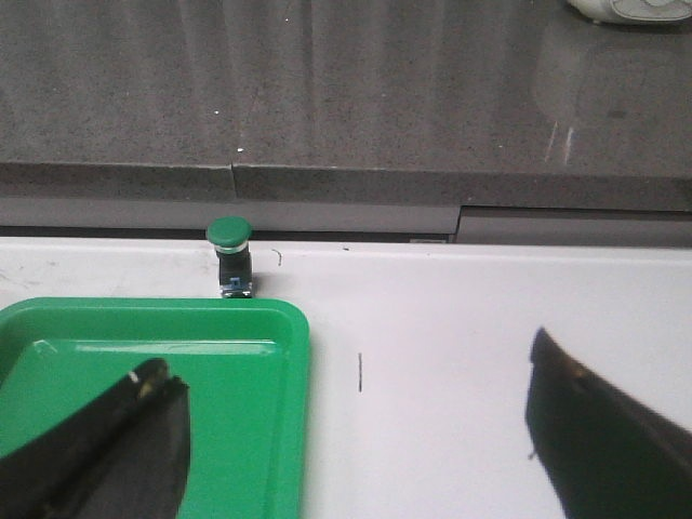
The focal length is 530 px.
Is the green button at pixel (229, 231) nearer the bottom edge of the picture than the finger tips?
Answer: No.
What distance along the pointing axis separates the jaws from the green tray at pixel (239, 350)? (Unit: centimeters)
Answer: Roughly 29.3 cm.
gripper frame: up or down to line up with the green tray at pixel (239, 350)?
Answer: Down.
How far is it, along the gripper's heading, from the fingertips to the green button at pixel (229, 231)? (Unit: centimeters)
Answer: Roughly 33.4 cm.
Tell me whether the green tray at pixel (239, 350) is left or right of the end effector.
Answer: Left.
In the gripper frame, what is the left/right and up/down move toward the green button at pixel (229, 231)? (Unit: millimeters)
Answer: Left by 102 mm / down by 77 mm.
